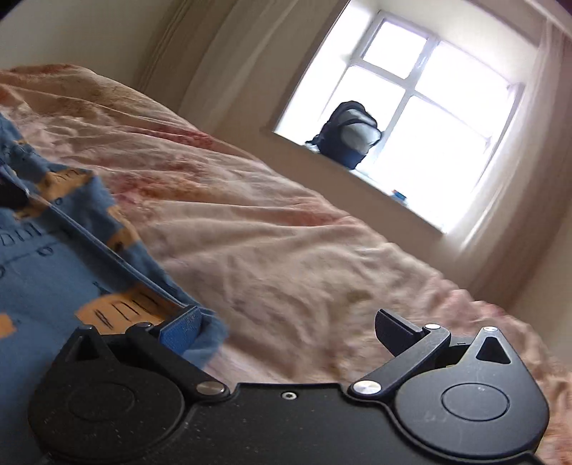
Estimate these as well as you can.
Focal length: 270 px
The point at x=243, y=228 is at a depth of 0.25 meters.
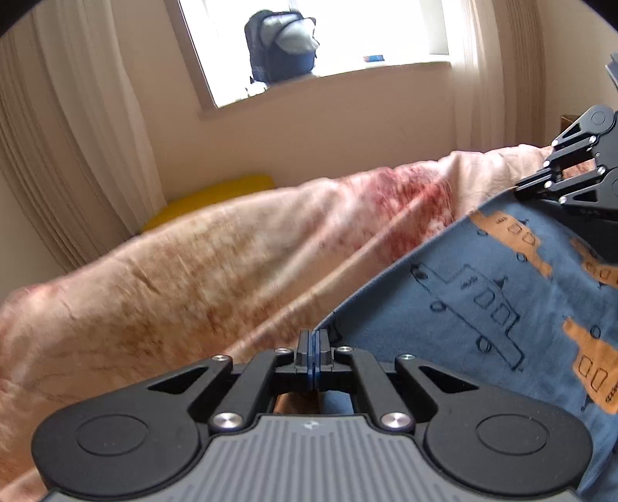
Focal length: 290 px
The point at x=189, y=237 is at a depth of 0.23 meters.
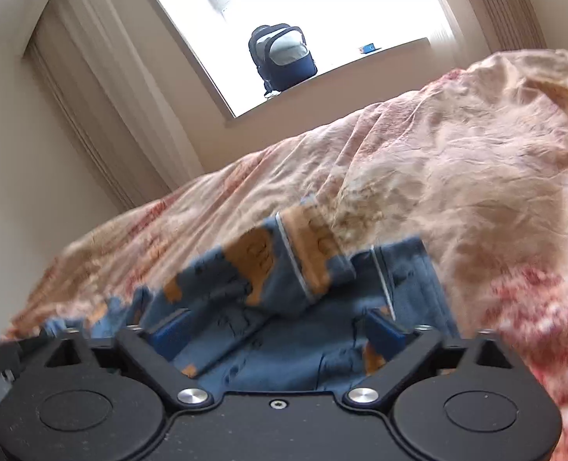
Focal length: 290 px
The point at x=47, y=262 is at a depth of 1.61 meters.
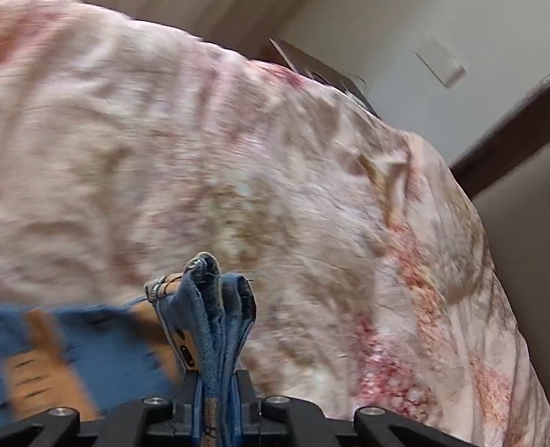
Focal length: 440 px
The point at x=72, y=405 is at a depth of 0.18 meters.
